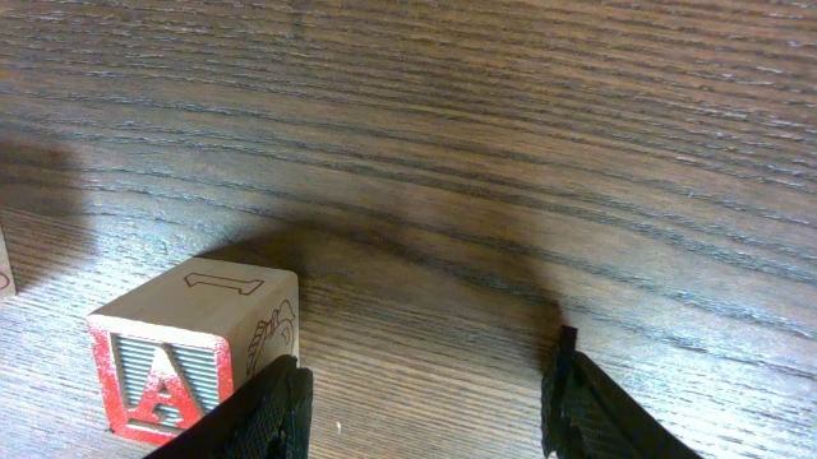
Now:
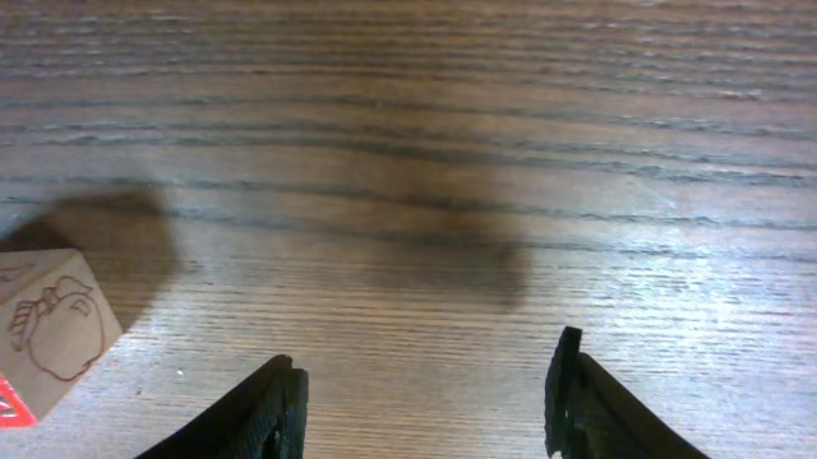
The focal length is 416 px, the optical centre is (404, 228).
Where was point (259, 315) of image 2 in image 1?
[455, 384]
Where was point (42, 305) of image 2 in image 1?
[269, 327]
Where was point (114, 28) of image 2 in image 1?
[441, 75]
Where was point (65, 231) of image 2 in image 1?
[292, 253]
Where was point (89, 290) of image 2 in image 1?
[293, 318]
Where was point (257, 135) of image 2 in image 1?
[540, 202]
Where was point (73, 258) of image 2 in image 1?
[293, 282]
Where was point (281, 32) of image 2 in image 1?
[610, 111]
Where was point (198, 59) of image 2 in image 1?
[513, 119]
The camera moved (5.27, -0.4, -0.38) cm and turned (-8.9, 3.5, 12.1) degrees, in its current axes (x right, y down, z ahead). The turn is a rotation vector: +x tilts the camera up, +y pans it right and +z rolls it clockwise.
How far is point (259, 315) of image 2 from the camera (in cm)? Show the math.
Same point in image 1: (455, 384)
Lens distortion: small
With the camera's turn undone = (455, 384) rotated by (8.9, -3.5, -12.1) degrees = (451, 303)
Shift in x = 451 - 259 = 192 px
Pixels from centre = 451 - 404 = 47 px
Depth = (focal length * move right - pixels from centre * move ahead) / shift = (416 * 5.27 - 47 * (-0.38)) / 192 = (2192.32 - (-17.86)) / 192 = 2210.18 / 192 = 11.5 cm
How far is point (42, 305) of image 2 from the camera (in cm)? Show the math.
Same point in image 1: (269, 327)
Lens distortion: small
With the camera's turn undone = (269, 327) rotated by (8.9, -3.5, -12.1) degrees = (262, 291)
Shift in x = 262 - 42 = 220 px
Pixels from centre = 262 - 404 = -142 px
Depth = (focal length * move right - pixels from centre * move ahead) / shift = (416 * 5.27 - (-142) * (-0.38)) / 220 = (2192.32 - 53.96) / 220 = 2138.36 / 220 = 9.7 cm
